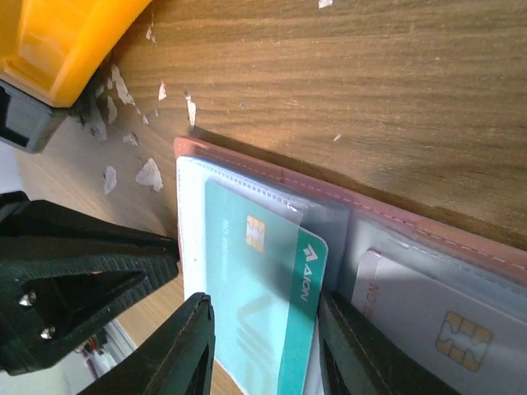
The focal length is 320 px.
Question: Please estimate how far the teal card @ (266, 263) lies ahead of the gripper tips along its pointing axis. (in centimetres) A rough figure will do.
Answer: 1 centimetre

